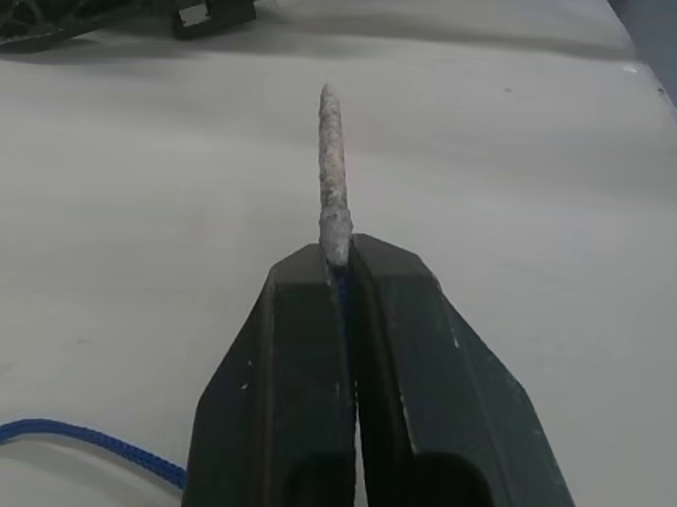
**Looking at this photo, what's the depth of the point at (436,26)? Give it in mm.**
227 mm

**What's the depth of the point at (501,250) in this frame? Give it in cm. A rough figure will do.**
15 cm

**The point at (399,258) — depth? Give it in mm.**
87 mm

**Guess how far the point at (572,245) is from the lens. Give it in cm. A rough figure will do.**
15 cm

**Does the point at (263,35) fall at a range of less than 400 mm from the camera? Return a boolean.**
true

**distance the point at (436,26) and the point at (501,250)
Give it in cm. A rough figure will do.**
11 cm

